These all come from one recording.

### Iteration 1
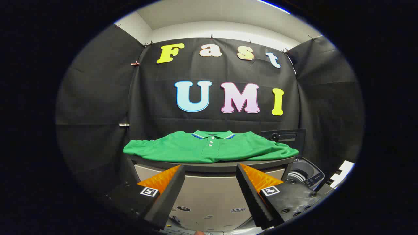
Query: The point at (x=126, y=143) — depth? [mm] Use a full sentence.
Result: The camera depth at the point at (x=126, y=143) is 782 mm.
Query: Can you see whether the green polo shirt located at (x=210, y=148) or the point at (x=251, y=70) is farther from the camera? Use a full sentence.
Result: Comparing the green polo shirt located at (x=210, y=148) with the point at (x=251, y=70), the object at greater depth is the point at (x=251, y=70).
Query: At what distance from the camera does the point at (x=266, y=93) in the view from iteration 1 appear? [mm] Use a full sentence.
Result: The camera is separated from the point at (x=266, y=93) in the view from iteration 1 by 913 mm.
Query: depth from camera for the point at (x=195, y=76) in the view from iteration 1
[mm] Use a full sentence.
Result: The camera sees the point at (x=195, y=76) in the view from iteration 1 at a depth of 867 mm.

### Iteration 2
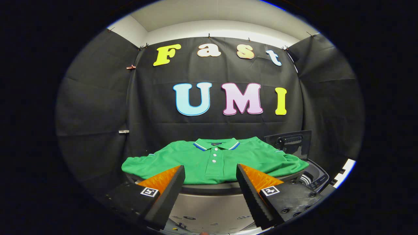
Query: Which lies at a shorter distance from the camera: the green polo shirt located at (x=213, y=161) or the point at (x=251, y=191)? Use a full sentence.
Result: Between the green polo shirt located at (x=213, y=161) and the point at (x=251, y=191), the one more in the foreground is the point at (x=251, y=191).
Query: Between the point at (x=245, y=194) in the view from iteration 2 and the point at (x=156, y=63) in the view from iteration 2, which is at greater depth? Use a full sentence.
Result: Of the point at (x=245, y=194) in the view from iteration 2 and the point at (x=156, y=63) in the view from iteration 2, the one farther from the camera is the point at (x=156, y=63) in the view from iteration 2.

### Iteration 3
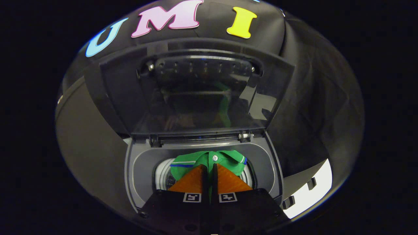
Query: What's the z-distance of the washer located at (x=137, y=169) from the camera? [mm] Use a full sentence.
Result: The z-distance from the camera to the washer located at (x=137, y=169) is 182 mm.

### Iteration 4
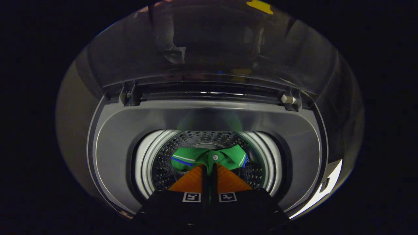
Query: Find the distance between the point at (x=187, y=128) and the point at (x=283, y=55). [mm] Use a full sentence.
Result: The 3D distance between the point at (x=187, y=128) and the point at (x=283, y=55) comes to 170 mm.
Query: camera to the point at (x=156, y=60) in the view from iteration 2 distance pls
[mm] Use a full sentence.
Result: The estimated depth of the point at (x=156, y=60) in the view from iteration 2 from the camera is 776 mm.

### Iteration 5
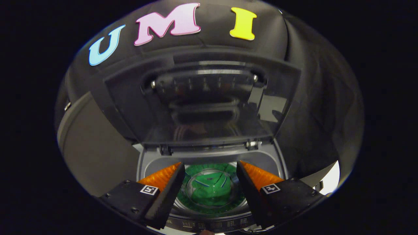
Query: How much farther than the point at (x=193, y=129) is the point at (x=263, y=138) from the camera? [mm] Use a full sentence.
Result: The point at (x=263, y=138) sits deeper in the scene than the point at (x=193, y=129), by 44 mm.
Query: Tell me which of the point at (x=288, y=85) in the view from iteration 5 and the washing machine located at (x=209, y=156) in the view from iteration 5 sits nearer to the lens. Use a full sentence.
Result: Of the point at (x=288, y=85) in the view from iteration 5 and the washing machine located at (x=209, y=156) in the view from iteration 5, the shallower in depth is the point at (x=288, y=85) in the view from iteration 5.
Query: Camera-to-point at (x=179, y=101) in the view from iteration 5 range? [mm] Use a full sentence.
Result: The estimated depth of the point at (x=179, y=101) in the view from iteration 5 from the camera is 168 mm.

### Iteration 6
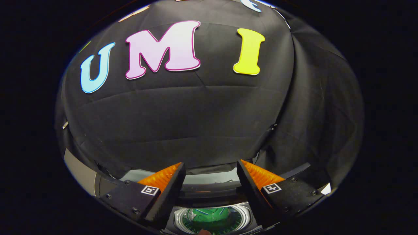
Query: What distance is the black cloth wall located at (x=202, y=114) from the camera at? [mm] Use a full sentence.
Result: From the lens, the black cloth wall located at (x=202, y=114) is about 551 mm away.
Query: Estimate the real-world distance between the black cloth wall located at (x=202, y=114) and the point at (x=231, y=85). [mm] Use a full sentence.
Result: From the black cloth wall located at (x=202, y=114) to the point at (x=231, y=85) it is 226 mm.
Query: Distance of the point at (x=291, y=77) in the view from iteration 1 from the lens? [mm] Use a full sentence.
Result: The camera sees the point at (x=291, y=77) in the view from iteration 1 at a depth of 879 mm.
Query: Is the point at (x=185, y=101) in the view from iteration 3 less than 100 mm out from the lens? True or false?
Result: false
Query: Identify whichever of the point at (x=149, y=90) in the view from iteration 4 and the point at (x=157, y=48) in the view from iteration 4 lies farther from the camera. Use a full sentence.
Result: Between the point at (x=149, y=90) in the view from iteration 4 and the point at (x=157, y=48) in the view from iteration 4, the more distant from the lens is the point at (x=149, y=90) in the view from iteration 4.
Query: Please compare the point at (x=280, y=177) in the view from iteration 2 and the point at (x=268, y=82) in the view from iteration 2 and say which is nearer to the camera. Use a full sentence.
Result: Comparing how far the point at (x=280, y=177) in the view from iteration 2 and the point at (x=268, y=82) in the view from iteration 2 are from the camera, the nearer is the point at (x=280, y=177) in the view from iteration 2.
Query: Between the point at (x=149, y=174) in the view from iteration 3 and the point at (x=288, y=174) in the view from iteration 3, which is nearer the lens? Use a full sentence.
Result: Comparing the point at (x=288, y=174) in the view from iteration 3 and the point at (x=149, y=174) in the view from iteration 3, the smaller distance from the camera belongs to the point at (x=149, y=174) in the view from iteration 3.
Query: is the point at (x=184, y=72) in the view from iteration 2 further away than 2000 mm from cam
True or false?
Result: false
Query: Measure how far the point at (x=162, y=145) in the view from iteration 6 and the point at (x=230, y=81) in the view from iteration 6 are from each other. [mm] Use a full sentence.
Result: The distance separating the point at (x=162, y=145) in the view from iteration 6 and the point at (x=230, y=81) in the view from iteration 6 is roughly 573 mm.
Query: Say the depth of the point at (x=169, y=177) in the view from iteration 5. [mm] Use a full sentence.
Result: The z-distance from the camera to the point at (x=169, y=177) in the view from iteration 5 is 102 mm.
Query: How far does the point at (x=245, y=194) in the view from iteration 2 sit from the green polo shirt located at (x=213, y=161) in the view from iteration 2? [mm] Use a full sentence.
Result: The point at (x=245, y=194) in the view from iteration 2 lies at a distance from the green polo shirt located at (x=213, y=161) in the view from iteration 2 of about 155 mm.
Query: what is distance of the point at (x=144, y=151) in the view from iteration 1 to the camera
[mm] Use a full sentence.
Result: The distance between the camera and the point at (x=144, y=151) in the view from iteration 1 comes out to 203 mm.
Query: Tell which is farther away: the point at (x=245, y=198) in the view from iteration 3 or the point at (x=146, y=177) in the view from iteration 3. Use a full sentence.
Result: Between the point at (x=245, y=198) in the view from iteration 3 and the point at (x=146, y=177) in the view from iteration 3, the one lying at greater depth is the point at (x=146, y=177) in the view from iteration 3.
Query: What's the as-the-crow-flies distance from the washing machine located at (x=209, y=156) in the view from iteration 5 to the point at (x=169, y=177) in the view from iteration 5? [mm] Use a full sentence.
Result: The real-world distance between the washing machine located at (x=209, y=156) in the view from iteration 5 and the point at (x=169, y=177) in the view from iteration 5 is approximately 165 mm.
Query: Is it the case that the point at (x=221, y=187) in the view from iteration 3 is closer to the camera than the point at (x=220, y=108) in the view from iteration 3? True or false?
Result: true
